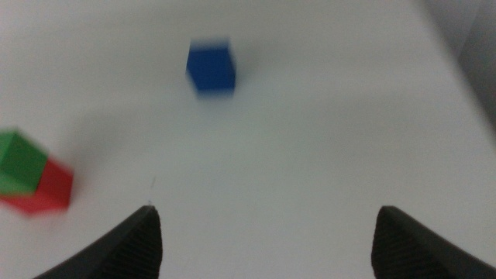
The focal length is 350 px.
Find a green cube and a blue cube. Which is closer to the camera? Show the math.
Green cube: pixel (23, 158), depth: about 33.4 cm
Blue cube: pixel (211, 69), depth: about 42.2 cm
Compare the depths: 33.4 < 42.2
Answer: green cube
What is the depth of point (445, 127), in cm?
37.5
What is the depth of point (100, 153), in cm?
43.1
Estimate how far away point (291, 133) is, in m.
0.40
